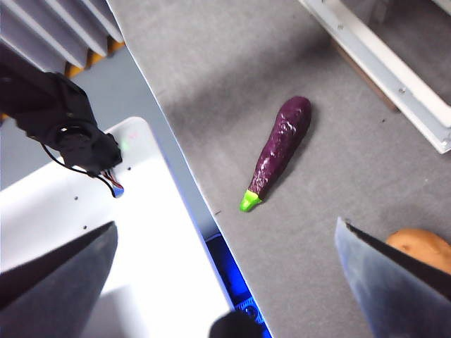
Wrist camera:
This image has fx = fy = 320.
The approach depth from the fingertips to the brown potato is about 148 mm.
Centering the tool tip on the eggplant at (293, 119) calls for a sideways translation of 80 mm to the right.
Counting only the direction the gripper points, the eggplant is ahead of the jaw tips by 282 mm.
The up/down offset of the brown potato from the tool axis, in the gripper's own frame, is 111 mm down.
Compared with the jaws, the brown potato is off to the right.
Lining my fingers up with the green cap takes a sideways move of 26 mm to the right.
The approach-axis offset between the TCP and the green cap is 243 mm.
